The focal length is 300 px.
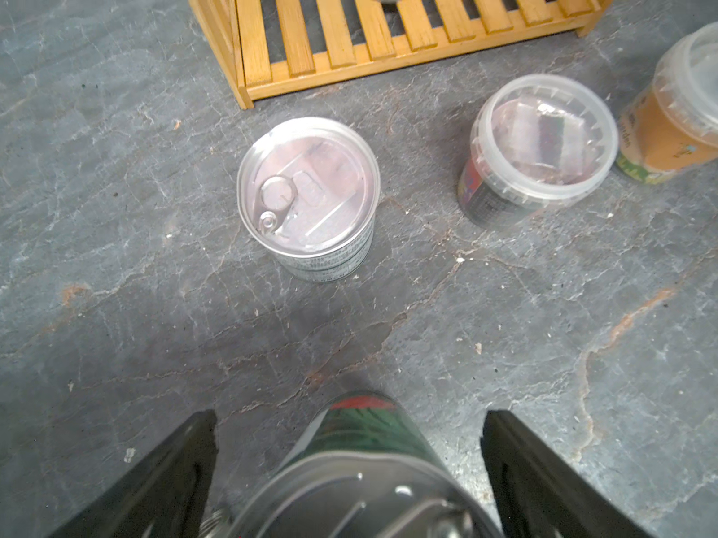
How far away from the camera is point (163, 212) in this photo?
0.712 feet

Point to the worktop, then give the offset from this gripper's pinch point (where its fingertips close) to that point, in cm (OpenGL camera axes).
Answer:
(96, 279), offset (-18.2, 4.1, -10.8)

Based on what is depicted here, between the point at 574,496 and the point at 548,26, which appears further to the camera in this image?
the point at 548,26

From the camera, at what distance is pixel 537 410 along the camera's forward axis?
18.9 cm

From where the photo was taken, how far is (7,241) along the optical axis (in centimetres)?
21.1

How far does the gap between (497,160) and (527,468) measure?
12.9 centimetres

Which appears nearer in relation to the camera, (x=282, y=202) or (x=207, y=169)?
(x=282, y=202)

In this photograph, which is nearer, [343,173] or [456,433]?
[343,173]

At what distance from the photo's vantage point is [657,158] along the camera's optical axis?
0.646 feet

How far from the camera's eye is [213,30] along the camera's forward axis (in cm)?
17.7

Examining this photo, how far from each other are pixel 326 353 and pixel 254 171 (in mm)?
112

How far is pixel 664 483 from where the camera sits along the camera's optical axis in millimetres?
181

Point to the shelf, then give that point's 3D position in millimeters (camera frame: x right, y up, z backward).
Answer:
(297,50), at (-48, 157, -224)

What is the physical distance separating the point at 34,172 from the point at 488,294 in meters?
0.354

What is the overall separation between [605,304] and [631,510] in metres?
0.108

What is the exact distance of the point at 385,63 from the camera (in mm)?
229

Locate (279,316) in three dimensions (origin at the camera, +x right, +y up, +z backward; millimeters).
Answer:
(-53, -30, -200)

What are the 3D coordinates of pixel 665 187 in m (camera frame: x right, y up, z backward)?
(0.218, 0.055, -0.223)

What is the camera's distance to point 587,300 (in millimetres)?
204
